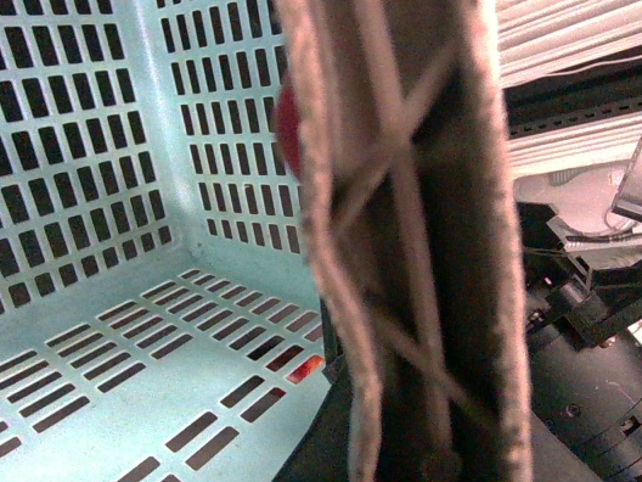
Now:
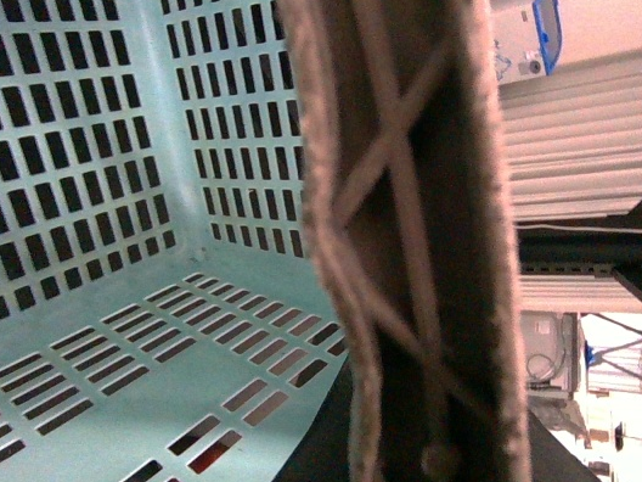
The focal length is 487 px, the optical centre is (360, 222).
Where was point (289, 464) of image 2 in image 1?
on the gripper
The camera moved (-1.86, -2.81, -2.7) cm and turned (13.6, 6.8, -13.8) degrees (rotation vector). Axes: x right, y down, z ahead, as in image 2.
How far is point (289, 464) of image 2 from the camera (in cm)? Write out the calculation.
Same point in image 1: it moves with the camera, so can't triangulate
Depth by eye ≈ 6.7 cm
